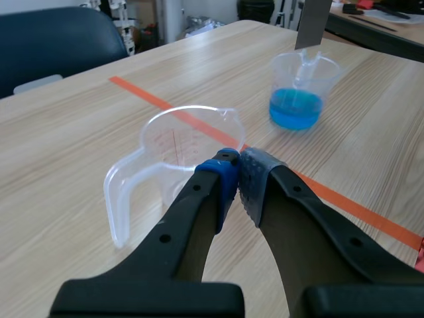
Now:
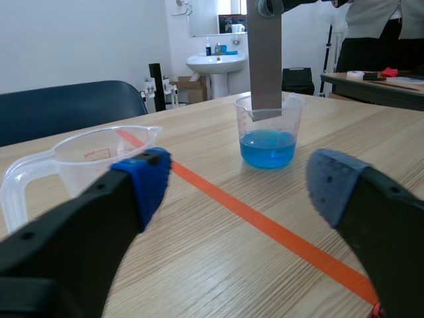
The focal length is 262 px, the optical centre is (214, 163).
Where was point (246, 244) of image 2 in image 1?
hidden
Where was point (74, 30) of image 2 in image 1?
out of view
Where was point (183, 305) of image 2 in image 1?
hidden
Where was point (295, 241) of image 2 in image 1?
[349, 204]
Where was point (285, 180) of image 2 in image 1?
[317, 142]
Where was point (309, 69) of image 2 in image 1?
out of view
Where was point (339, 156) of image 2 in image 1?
on the gripper
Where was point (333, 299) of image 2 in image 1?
[392, 250]
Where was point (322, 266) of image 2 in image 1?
[376, 224]
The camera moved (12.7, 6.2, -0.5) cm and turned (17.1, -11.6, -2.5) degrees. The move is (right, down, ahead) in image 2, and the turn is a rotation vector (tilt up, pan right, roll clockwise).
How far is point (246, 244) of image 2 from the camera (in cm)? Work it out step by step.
In image 1: hidden, so can't triangulate
Depth by eye ≈ 23.1 cm
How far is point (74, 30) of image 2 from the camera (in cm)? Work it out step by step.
In image 1: out of view, so can't triangulate
Depth by eye ≈ 203.3 cm
